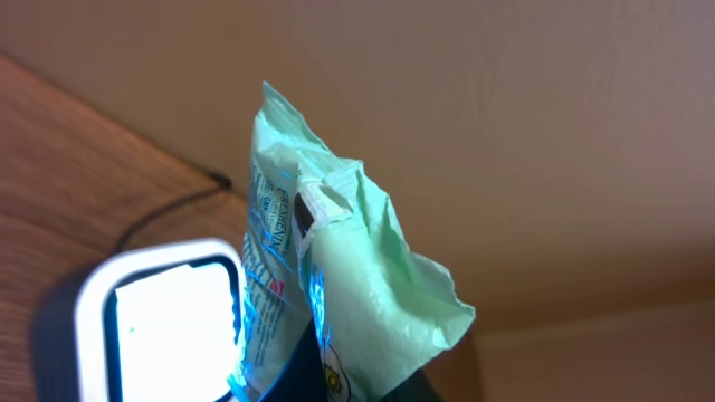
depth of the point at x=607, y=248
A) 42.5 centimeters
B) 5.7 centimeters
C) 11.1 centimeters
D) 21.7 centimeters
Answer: A
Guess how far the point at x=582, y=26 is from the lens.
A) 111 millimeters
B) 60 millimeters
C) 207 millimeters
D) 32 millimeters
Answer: C
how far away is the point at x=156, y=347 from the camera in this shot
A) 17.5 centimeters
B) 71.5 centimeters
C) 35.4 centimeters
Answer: A
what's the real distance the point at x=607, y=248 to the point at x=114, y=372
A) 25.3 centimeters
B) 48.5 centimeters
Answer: B
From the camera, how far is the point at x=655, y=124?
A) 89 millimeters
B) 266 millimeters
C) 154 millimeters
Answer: B
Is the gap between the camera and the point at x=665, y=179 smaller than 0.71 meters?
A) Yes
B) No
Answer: A
